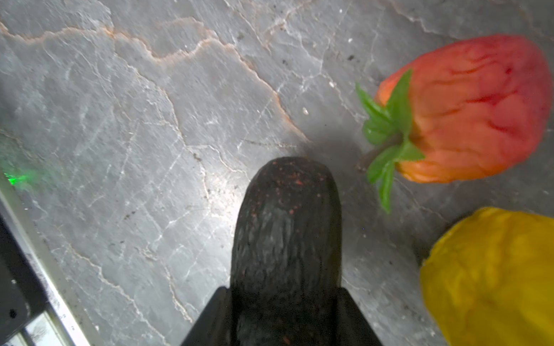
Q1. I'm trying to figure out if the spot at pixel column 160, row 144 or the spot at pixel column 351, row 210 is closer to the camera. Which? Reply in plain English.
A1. The spot at pixel column 351, row 210, by the look of it.

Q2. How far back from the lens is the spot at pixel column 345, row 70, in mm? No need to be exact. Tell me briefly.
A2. Roughly 119 millimeters.

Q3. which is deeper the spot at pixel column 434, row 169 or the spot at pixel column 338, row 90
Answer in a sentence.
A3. My answer is the spot at pixel column 338, row 90.

